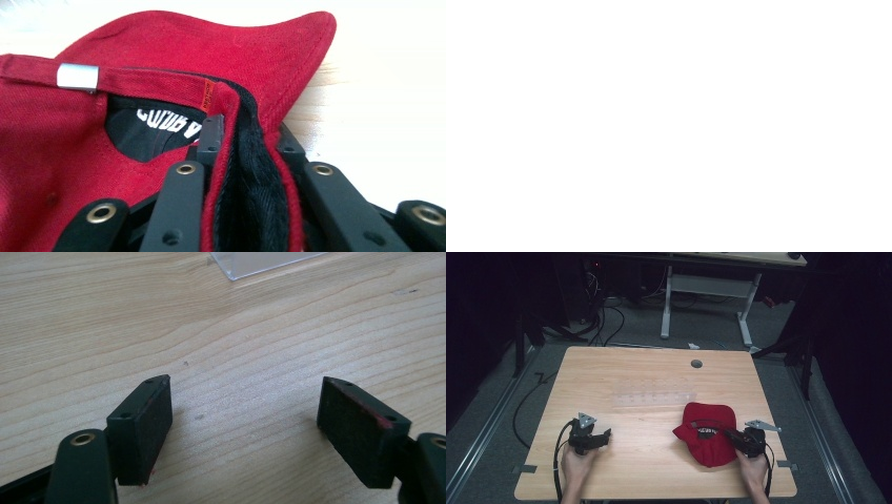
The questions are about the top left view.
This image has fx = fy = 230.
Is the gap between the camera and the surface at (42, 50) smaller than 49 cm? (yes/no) Yes.
